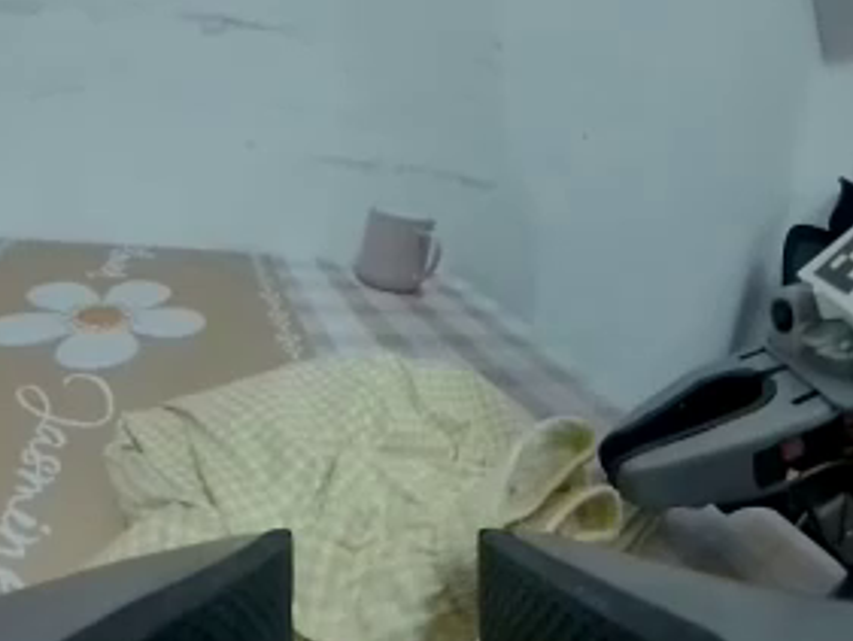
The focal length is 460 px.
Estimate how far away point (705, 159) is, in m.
0.81
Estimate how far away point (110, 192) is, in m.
0.51
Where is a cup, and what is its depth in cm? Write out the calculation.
Position in the image: (399, 253)
Edges: (362, 245), (440, 261)
Size in pixels = √((440 − 362)² + (261 − 245)²) = 80 px
True size ≈ 9.5 cm
Depth = focal length × true size / size in pixels = 460 × 9.5 / 80 = 54.6 cm
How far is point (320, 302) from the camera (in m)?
0.47
